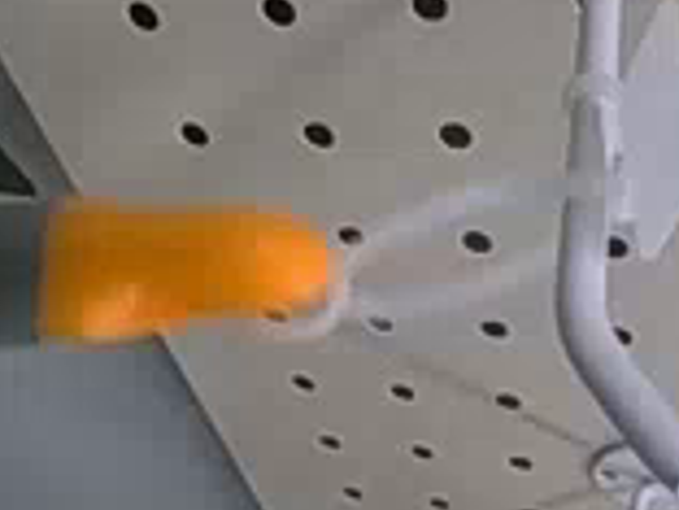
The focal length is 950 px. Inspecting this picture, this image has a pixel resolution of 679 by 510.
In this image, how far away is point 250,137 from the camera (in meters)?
0.201

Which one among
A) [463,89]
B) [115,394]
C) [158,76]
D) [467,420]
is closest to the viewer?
[463,89]

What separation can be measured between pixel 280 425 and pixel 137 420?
0.358ft

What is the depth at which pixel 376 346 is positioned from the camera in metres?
0.242

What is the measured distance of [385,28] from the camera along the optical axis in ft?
0.559

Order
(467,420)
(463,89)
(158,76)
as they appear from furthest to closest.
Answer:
(467,420) → (158,76) → (463,89)

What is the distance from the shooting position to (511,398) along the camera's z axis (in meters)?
0.240

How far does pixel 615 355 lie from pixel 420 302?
15.2cm

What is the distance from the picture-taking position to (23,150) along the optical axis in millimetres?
274

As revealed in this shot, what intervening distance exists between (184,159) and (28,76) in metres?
0.037

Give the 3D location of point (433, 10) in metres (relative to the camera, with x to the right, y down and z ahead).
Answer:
(0.017, -0.043, 0.165)

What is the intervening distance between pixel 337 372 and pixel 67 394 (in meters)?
0.159

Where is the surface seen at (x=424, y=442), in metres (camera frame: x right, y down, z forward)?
(0.025, 0.053, 0.268)

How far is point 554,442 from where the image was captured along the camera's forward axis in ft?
0.817

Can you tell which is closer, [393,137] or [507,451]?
[393,137]

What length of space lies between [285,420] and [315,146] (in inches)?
4.40

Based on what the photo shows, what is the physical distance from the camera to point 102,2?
187 millimetres

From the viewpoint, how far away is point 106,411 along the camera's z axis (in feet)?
1.231

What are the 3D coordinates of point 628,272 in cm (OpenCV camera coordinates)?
(6.1, 0.4, 19.6)

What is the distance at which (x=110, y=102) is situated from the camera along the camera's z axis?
0.206 metres

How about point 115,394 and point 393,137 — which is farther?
point 115,394

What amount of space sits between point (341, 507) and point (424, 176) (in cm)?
15.6

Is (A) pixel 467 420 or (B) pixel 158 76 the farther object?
(A) pixel 467 420
